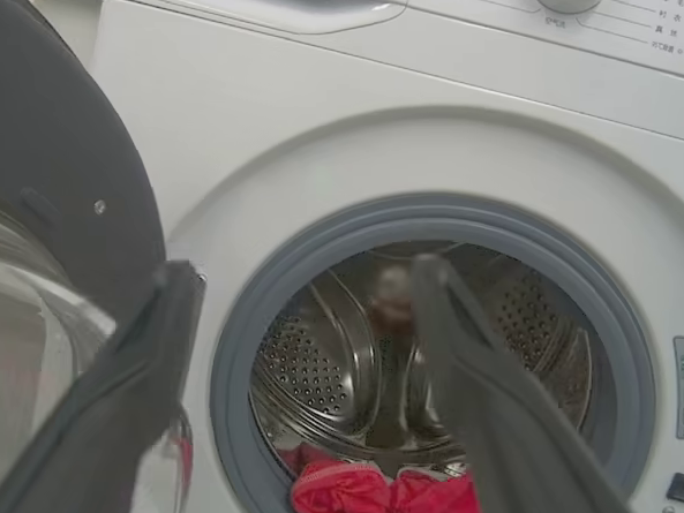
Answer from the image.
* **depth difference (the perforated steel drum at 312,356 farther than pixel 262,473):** 310 millimetres
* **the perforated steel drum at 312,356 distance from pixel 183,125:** 470 millimetres
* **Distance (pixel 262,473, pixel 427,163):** 274 millimetres
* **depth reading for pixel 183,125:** 362 millimetres
